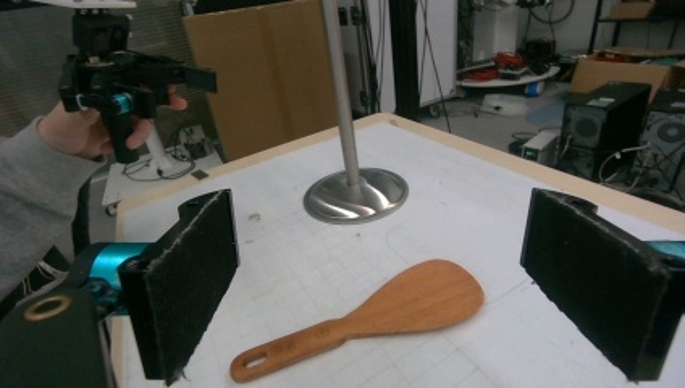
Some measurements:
camera depth of the spot at pixel x=432, y=167: 0.53 m
excess range of the spot at pixel x=491, y=33 relative to the spot at pixel x=666, y=306: 2.65 m
distance from camera to the spot at pixel x=409, y=84: 1.49 m
estimated depth of the spot at pixel x=154, y=151: 2.09 m
